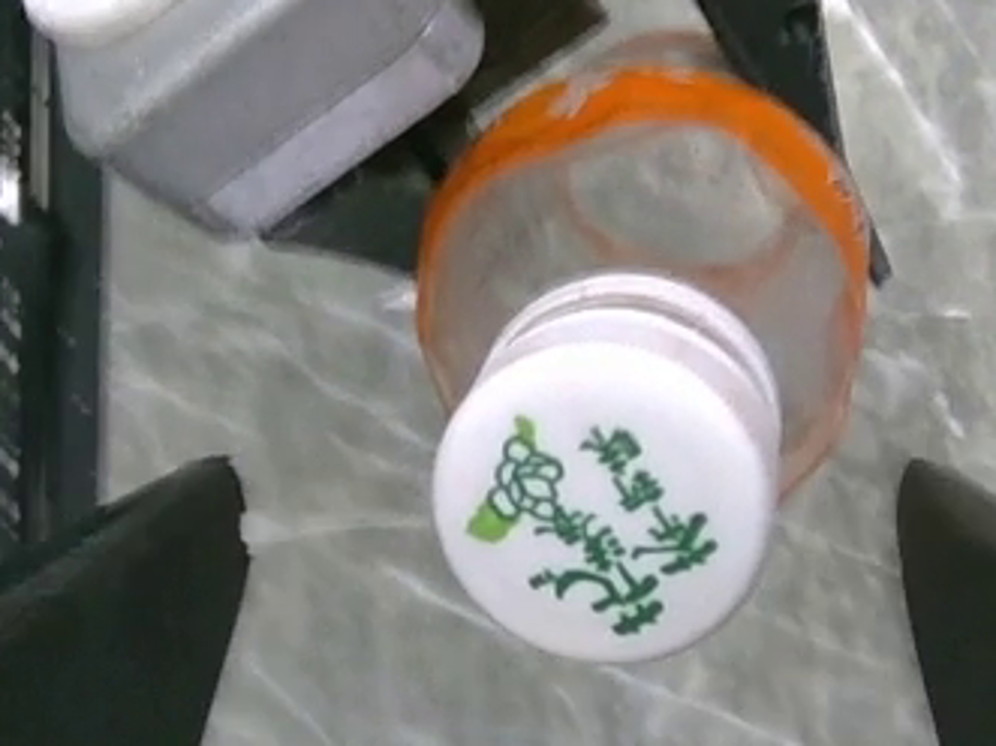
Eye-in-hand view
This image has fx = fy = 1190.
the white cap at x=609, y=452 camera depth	0.10 meters
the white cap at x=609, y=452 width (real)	0.03 meters
